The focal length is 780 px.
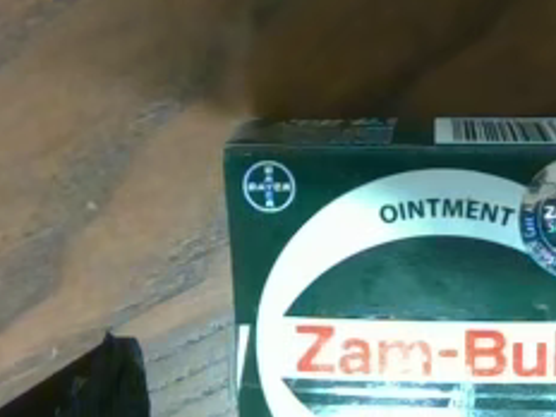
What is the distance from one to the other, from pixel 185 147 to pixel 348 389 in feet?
0.17

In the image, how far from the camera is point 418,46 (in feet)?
0.42

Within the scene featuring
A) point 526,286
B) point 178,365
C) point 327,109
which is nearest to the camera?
point 526,286

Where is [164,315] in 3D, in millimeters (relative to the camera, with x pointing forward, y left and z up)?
(154, 20, -19)

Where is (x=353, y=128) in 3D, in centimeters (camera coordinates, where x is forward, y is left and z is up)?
(12.5, -1.2, 1.3)

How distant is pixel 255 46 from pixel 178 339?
57 millimetres

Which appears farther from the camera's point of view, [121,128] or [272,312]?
[121,128]

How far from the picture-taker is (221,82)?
137 mm

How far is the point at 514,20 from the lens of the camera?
12.2cm

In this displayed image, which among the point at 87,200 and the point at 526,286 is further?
the point at 87,200

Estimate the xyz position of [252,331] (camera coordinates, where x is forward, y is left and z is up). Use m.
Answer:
(0.119, 0.003, -0.018)

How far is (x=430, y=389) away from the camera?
4.58 inches

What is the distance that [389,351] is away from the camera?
11.6cm

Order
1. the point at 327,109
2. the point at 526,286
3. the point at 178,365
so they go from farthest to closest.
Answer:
the point at 178,365
the point at 327,109
the point at 526,286

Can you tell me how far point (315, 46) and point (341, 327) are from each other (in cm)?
4.7

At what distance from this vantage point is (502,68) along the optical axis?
0.411ft

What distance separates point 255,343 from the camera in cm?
12.0

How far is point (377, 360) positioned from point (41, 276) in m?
0.07

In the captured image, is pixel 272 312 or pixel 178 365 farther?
pixel 178 365

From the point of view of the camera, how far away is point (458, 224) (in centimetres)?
10.9

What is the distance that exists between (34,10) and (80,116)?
0.02 m

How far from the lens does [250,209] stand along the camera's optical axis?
115mm

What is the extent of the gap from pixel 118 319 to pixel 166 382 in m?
0.01
